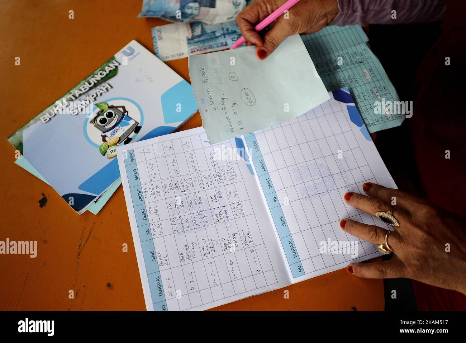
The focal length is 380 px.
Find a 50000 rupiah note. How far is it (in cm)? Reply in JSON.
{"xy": [193, 38], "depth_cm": 56.1}
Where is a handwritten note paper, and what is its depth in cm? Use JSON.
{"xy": [254, 88], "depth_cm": 49.8}
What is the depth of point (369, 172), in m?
0.472
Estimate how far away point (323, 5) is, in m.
0.521
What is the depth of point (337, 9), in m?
0.526
